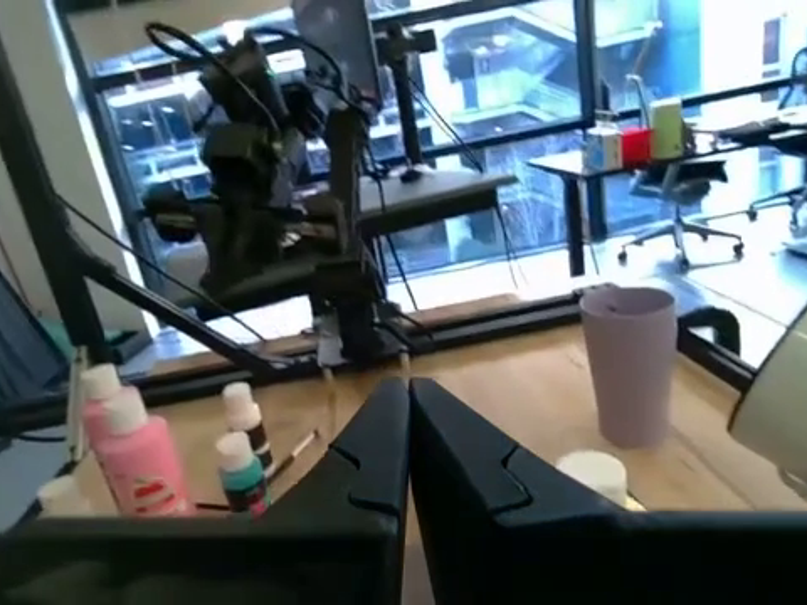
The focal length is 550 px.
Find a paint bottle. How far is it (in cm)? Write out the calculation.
Pixel: (244, 486)
Edge pixels: (221, 479), (261, 469)
Apparent size = √((261 − 221)² + (479 − 469)²) = 41 px
True size ≈ 3.3 cm
Distance = focal length × true size ÷ apparent size = 550 × 3.3 ÷ 41 = 44.3 cm
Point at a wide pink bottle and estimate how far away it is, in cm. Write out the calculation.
Pixel: (137, 452)
Edge pixels: (105, 472), (173, 444)
Apparent size = √((173 − 105)² + (472 − 444)²) = 74 px
True size ≈ 5.0 cm
Distance = focal length × true size ÷ apparent size = 550 × 5.0 ÷ 74 = 37.2 cm
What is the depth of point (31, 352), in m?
3.159
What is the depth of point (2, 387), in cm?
283.3
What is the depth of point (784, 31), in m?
3.384
